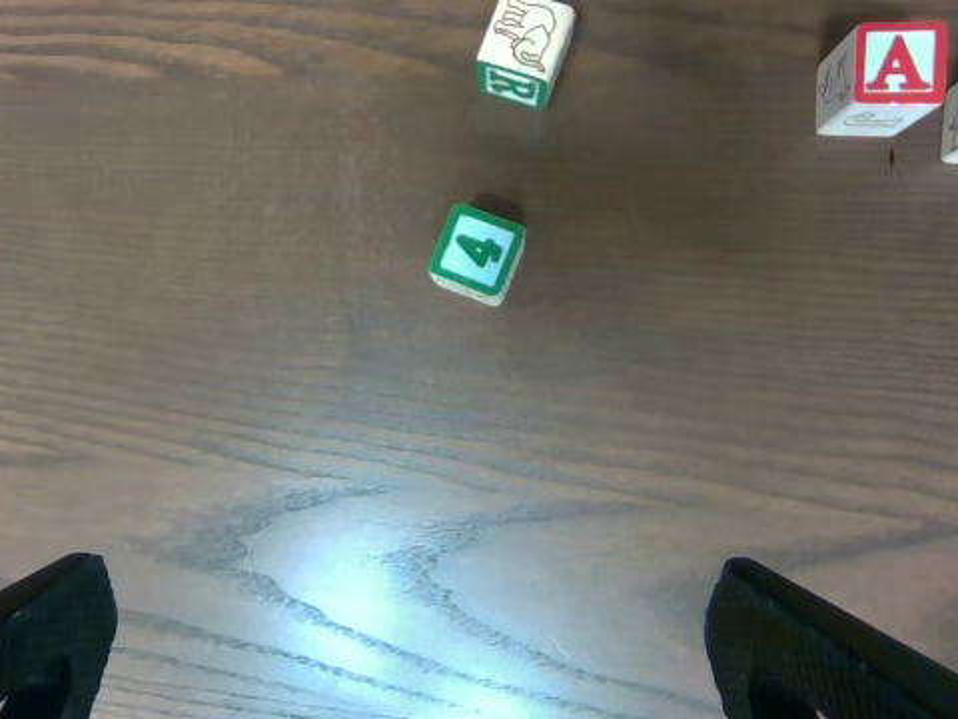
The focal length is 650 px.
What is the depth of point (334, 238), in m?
0.289
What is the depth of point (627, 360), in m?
0.268
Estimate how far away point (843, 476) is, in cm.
25.4
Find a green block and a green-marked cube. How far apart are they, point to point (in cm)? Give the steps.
Green block: pixel (503, 82), depth ≈ 26.3 cm
Green-marked cube: pixel (481, 242), depth ≈ 24.8 cm
Gap in the image plane ≈ 6.9 cm
Depth gap = 26.3 - 24.8 = 1.5 cm
Straight-line distance = √(gap in the image plane² + depth gap²) = √(6.9² + 1.5²) = 7.1 cm
